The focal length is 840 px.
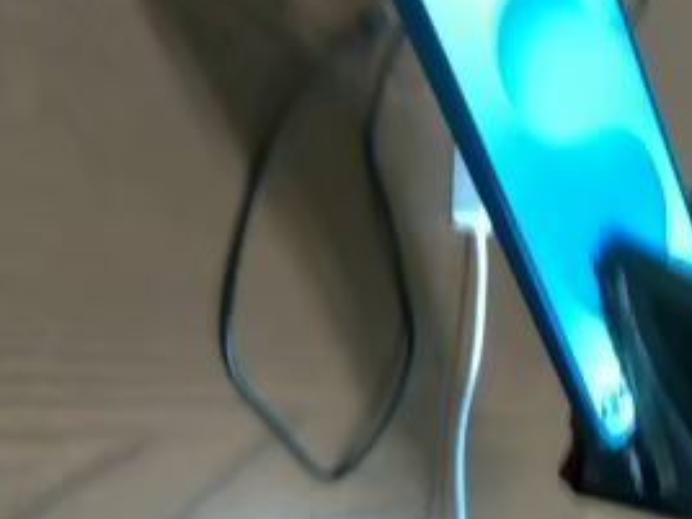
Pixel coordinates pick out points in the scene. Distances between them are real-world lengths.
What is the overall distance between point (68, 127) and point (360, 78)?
219 mm

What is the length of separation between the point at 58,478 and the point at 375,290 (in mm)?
248

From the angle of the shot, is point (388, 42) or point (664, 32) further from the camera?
point (664, 32)

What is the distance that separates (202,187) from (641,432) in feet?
0.715

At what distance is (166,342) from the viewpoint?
35.8 cm

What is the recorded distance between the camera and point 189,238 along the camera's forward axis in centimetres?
36.9

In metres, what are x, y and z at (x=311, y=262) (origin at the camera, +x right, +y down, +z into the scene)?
(-0.018, 0.002, 0.451)

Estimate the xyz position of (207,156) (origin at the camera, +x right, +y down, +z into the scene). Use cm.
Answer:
(-6.0, -4.6, 37.8)

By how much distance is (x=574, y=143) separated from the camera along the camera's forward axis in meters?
0.223

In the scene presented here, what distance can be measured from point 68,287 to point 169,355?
0.062 m

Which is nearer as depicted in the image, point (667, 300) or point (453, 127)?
point (453, 127)

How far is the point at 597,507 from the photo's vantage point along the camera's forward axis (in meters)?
0.979

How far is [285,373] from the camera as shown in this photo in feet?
1.425

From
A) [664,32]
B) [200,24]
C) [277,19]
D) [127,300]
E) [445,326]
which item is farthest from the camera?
[664,32]

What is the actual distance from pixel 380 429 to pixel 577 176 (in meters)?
0.330

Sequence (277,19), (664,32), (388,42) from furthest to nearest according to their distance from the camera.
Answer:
(664,32), (388,42), (277,19)

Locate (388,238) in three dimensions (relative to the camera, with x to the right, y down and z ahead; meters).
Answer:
(0.028, -0.013, 0.527)

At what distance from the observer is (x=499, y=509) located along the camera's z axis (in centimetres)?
70.9

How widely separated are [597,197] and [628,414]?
2.65 inches

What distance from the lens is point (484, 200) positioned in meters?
0.212

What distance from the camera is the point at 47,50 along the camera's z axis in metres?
0.303

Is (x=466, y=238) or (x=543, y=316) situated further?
(x=466, y=238)

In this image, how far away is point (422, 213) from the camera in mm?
566
